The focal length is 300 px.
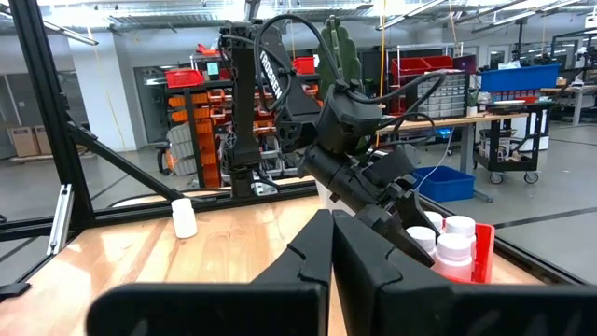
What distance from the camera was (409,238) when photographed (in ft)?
1.15

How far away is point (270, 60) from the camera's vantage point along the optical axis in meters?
0.47

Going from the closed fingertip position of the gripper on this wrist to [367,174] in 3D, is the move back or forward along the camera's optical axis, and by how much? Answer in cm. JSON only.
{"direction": "forward", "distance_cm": 26.5}

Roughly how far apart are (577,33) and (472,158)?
3201mm

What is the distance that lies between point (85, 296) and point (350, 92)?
0.46 m

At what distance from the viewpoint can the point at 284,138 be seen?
1.384 feet

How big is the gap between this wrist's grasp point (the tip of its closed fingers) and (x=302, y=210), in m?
0.57

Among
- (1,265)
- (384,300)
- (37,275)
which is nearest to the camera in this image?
(384,300)

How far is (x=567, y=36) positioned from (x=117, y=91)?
6.96m

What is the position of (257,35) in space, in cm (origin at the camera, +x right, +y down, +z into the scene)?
(-6.3, -19.8, 44.7)

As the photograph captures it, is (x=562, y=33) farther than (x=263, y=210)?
Yes

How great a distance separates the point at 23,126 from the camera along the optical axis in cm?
455.9

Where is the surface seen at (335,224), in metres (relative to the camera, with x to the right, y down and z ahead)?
(0.011, 0.017, 0.092)

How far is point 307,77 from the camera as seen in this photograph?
229.3 centimetres

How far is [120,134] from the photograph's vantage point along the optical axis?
494.2 centimetres

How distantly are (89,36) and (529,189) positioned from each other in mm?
6201

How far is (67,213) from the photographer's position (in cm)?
61.4

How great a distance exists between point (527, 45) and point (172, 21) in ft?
18.75

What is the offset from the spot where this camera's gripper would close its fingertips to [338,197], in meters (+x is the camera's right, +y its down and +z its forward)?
(0.039, 0.018, 0.291)

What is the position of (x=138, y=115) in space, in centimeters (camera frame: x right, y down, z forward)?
(-269.4, -90.7, 501.6)

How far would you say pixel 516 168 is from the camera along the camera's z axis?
9.750ft

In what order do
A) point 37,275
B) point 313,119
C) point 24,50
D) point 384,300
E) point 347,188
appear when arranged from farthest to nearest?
point 24,50
point 37,275
point 313,119
point 347,188
point 384,300

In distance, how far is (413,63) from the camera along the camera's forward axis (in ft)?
12.38

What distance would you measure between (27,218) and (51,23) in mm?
5535

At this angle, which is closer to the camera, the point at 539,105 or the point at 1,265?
the point at 1,265

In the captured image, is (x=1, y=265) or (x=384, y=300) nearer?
(x=384, y=300)

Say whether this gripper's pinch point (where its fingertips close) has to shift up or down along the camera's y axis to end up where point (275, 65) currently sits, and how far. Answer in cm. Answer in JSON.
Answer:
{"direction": "up", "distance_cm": 18.0}
